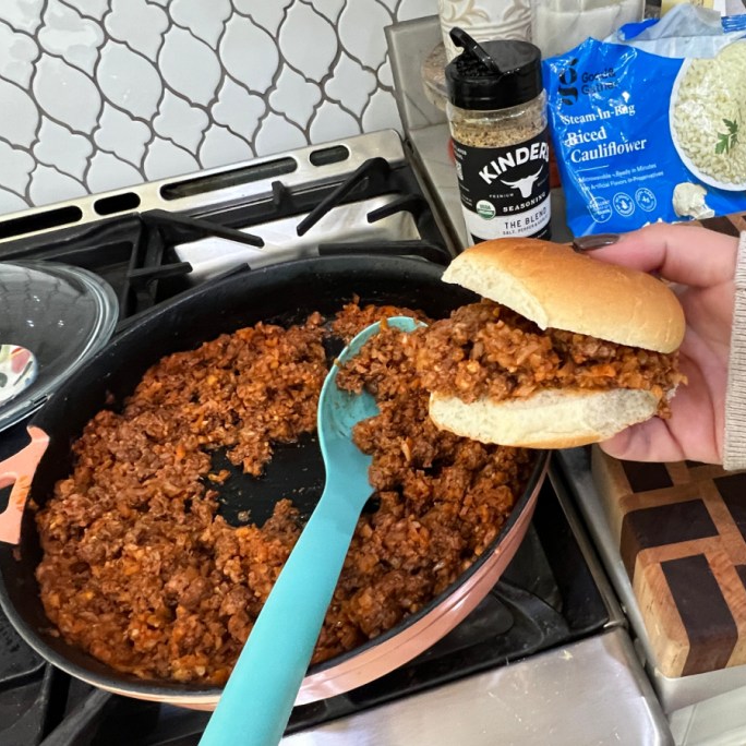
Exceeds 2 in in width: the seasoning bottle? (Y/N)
Y

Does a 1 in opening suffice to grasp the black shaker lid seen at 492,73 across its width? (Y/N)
N

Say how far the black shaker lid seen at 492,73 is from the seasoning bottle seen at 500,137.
2.0 in

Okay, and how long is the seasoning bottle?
5.2 in

